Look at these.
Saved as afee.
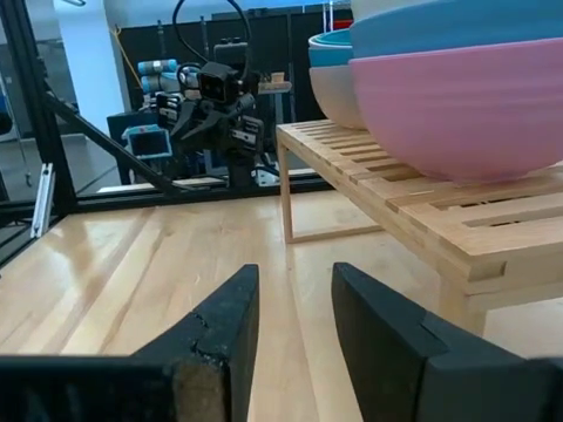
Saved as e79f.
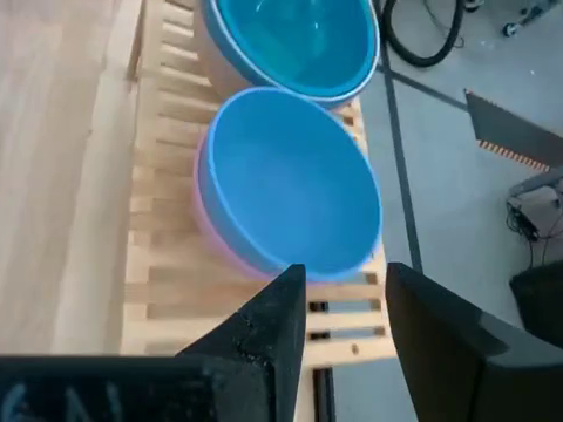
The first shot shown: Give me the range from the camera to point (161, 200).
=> It's 74.9 cm away.
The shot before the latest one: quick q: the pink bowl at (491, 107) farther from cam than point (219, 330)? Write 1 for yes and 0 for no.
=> 1
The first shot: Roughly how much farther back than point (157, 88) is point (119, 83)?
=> Roughly 135.6 cm.
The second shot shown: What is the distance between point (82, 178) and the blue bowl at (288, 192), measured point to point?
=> Approximately 26.9 cm.
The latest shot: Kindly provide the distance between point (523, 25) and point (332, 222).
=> Around 408.0 cm.
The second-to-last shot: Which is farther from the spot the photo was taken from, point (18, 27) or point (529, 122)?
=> That's point (18, 27).
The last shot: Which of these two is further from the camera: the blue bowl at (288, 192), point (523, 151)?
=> That's point (523, 151).
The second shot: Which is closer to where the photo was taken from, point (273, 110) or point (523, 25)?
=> Point (273, 110) sits closer.
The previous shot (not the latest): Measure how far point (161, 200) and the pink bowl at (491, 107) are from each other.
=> Straight line: 65.2 cm.
